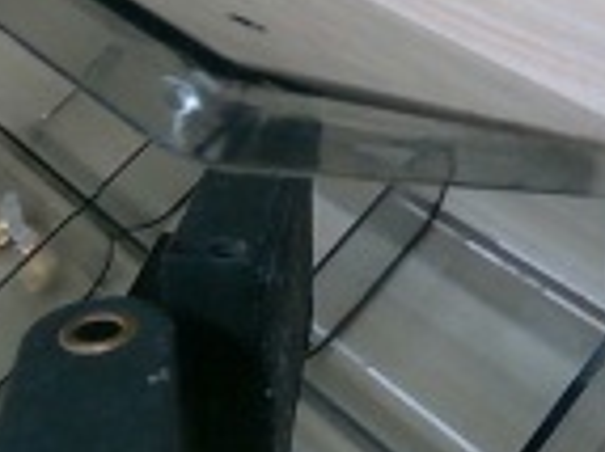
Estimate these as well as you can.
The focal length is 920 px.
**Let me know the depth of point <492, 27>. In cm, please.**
Around 24.4 cm.

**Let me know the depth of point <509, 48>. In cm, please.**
Around 23.8 cm.

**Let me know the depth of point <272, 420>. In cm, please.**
Around 7.5 cm.

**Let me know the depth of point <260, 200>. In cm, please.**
Around 8.0 cm.

